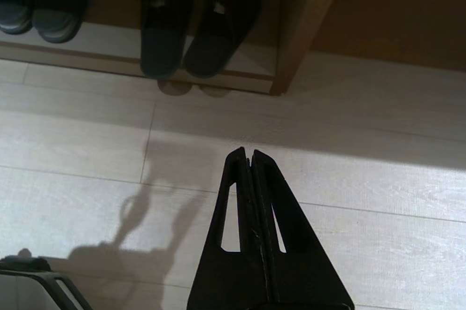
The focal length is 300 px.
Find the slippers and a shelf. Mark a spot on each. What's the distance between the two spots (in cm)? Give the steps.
Slippers: at (194, 44), depth ≈ 64.7 cm
Shelf: at (224, 79), depth ≈ 68.2 cm
Gap in the image plane ≈ 9.3 cm
Depth gap = 68.2 - 64.7 = 3.5 cm
Total distance = √(gap in the image plane² + depth gap²) = √(9.3² + 3.5²) = 9.9 cm
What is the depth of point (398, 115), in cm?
73.5
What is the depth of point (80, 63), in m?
0.68
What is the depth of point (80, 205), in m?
0.63
